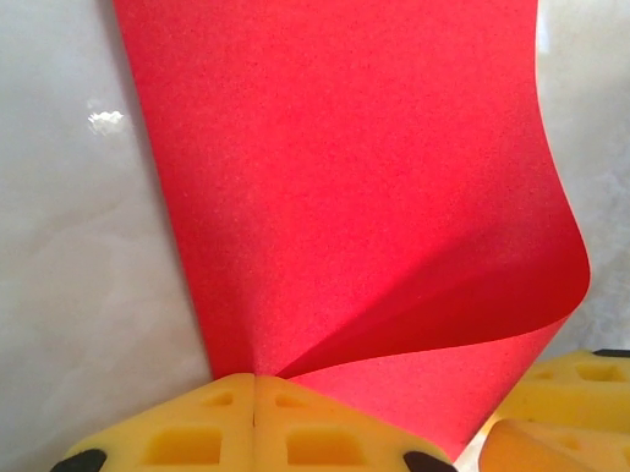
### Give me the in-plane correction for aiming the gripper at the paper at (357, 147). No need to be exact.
2 cm to the right, 4 cm up.

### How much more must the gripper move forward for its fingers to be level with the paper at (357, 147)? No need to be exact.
2 cm.

